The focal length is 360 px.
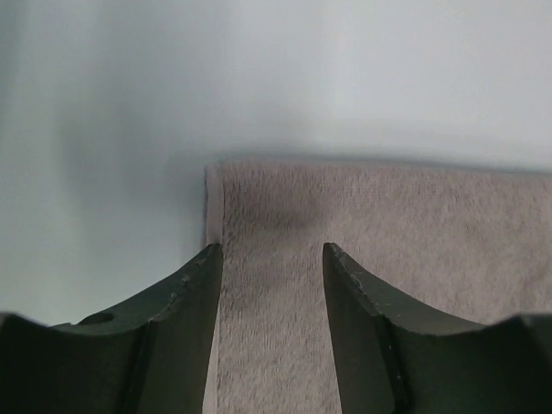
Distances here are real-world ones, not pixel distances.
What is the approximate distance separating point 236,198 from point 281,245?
29 millimetres

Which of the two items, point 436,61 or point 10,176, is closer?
point 10,176

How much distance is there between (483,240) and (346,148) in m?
0.094

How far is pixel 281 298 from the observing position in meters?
0.165

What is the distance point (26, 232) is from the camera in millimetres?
140

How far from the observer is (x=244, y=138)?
156 millimetres

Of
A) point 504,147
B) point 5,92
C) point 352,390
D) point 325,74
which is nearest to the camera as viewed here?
point 352,390

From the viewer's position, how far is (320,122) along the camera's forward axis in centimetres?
16.6

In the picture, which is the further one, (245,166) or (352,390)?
(245,166)

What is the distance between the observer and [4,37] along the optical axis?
0.130 m

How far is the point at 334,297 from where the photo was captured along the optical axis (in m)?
0.126

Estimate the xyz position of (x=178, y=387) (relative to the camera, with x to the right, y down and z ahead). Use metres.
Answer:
(-0.023, 0.043, 0.084)

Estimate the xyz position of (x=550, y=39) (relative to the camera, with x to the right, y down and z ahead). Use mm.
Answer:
(153, -93, 198)

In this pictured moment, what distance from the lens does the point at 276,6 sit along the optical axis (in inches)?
6.12

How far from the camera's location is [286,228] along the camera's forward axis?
0.158m

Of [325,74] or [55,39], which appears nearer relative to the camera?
[55,39]

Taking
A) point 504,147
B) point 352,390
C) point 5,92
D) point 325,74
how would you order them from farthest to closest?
point 504,147
point 325,74
point 5,92
point 352,390

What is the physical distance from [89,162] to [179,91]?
46 mm

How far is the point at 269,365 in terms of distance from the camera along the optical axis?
168mm

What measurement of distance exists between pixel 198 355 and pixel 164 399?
3.0 centimetres

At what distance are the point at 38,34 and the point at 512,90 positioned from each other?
228 millimetres

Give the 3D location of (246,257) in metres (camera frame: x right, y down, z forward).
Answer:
(-0.013, 0.022, 0.156)

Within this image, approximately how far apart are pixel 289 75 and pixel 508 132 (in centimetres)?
13.1
